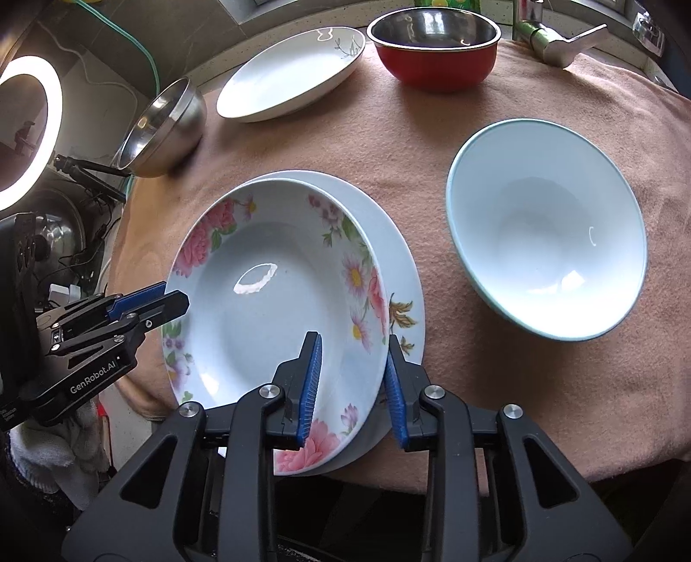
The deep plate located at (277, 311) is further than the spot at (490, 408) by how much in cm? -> 4.0
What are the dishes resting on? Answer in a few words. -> A pinkish-brown cloth
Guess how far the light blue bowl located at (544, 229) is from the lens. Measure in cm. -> 12.2
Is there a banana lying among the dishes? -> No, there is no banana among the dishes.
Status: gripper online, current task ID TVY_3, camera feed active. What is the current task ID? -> The task ID is TVY_3.
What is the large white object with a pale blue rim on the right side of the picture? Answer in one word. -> Bowl
